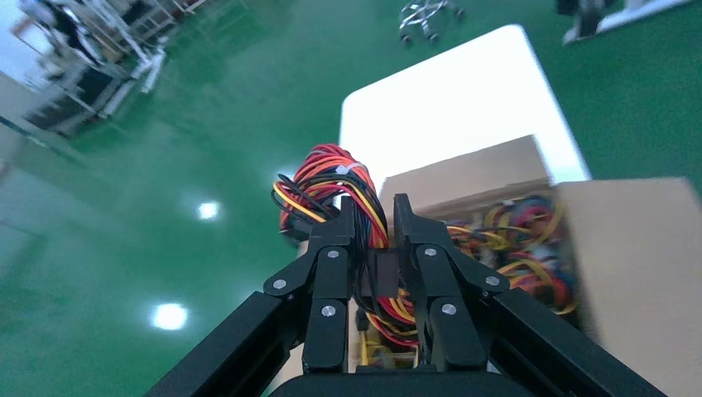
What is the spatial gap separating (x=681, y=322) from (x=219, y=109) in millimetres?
2635

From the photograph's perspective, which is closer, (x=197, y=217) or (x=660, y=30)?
(x=660, y=30)

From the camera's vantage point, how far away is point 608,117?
4.160 ft

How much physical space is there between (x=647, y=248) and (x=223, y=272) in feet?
5.601

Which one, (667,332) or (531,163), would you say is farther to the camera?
(531,163)

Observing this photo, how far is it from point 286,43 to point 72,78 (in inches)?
74.62

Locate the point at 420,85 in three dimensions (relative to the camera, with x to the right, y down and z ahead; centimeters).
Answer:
(18.9, -32.4, 99.1)

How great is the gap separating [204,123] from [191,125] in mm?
137

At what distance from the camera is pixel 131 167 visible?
8.407 ft

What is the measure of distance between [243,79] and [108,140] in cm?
128.5

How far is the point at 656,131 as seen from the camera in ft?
3.867

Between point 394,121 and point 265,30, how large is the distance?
96.76 inches

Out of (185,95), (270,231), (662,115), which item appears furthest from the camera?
(185,95)

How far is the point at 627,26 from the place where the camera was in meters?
1.456

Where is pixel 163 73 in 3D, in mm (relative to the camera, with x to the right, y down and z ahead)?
(-1700, -1174, 3232)

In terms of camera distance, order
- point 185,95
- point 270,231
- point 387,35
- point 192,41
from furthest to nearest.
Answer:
1. point 192,41
2. point 185,95
3. point 387,35
4. point 270,231

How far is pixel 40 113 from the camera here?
3.067 meters

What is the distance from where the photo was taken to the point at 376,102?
1.036 meters

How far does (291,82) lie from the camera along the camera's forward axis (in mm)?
2348

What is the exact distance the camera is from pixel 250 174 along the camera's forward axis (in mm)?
2036

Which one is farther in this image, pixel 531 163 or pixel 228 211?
pixel 228 211

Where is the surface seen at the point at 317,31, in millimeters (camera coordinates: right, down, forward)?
(-246, -1239, 2582)

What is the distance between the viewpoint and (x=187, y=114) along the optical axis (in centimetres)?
266.7
